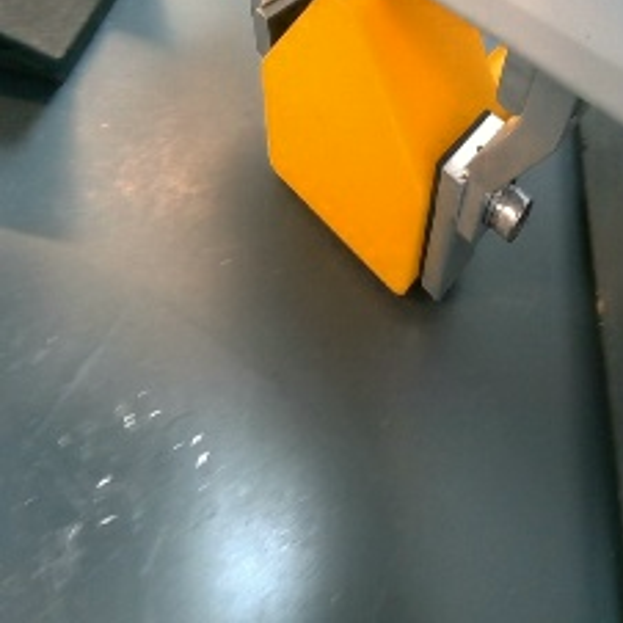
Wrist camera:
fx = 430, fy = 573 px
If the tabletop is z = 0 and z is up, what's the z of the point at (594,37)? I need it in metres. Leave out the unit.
0.083

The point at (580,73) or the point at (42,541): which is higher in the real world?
point at (580,73)

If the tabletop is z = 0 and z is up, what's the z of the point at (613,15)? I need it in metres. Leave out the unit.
0.086

